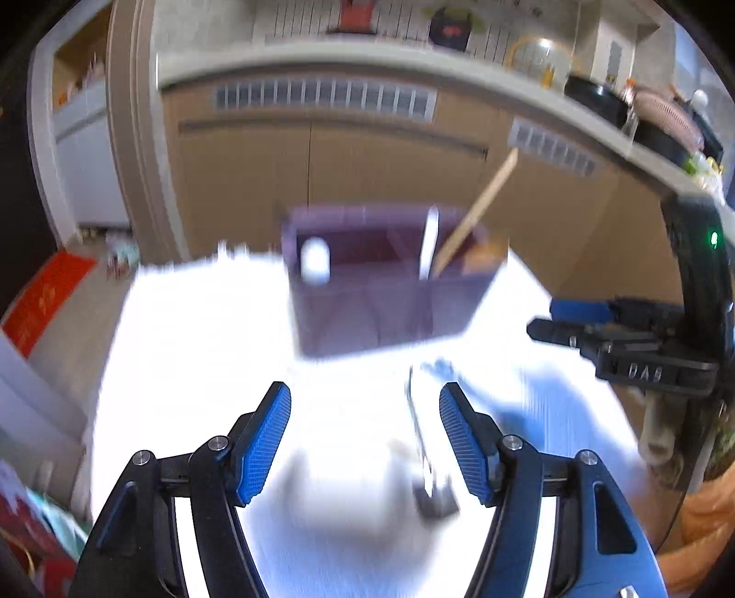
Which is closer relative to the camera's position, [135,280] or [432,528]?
[432,528]

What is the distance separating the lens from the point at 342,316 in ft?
0.68

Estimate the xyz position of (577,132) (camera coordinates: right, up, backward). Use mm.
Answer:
(528, 452, -448)

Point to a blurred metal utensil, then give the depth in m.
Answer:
[425, 455], 0.209 m

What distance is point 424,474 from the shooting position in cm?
19.7

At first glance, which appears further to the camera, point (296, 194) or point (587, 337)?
point (296, 194)

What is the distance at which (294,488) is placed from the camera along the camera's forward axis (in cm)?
17.8

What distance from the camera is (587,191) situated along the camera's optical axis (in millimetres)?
549

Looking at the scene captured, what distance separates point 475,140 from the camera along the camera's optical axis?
1.801 feet

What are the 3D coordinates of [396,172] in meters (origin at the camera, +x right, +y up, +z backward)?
(0.075, 0.352, -0.647)

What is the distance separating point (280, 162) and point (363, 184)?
0.24 metres

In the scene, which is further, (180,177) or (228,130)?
(180,177)

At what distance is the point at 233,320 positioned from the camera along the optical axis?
276 millimetres

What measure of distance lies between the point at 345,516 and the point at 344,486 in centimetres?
2.5

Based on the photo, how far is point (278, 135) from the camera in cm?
60.6

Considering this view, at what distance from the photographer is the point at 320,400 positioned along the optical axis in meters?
0.23

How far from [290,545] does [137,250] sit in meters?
1.47

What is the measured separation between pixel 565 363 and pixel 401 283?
26.2cm
